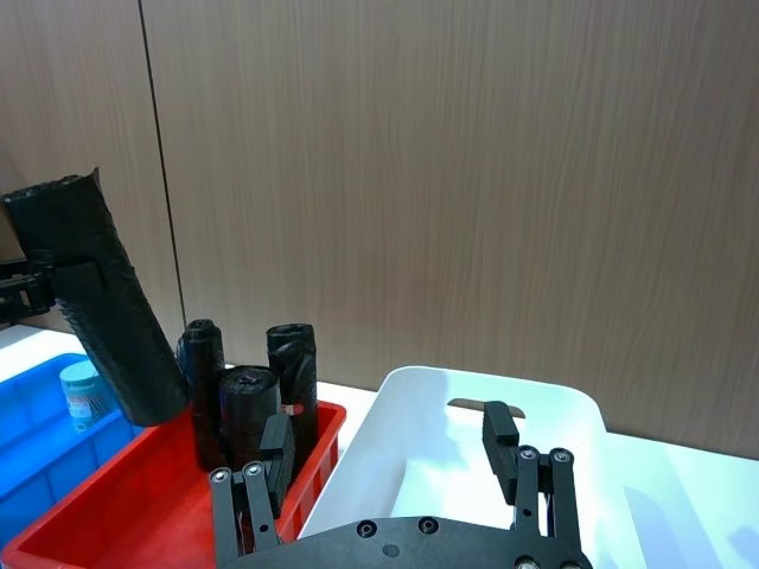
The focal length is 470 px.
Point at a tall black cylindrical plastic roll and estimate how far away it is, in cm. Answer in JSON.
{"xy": [62, 222], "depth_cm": 24.3}
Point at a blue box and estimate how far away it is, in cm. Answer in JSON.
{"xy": [38, 468], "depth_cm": 39.6}
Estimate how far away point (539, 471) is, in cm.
13.5
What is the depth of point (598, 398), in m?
0.55
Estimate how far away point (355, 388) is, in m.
0.66
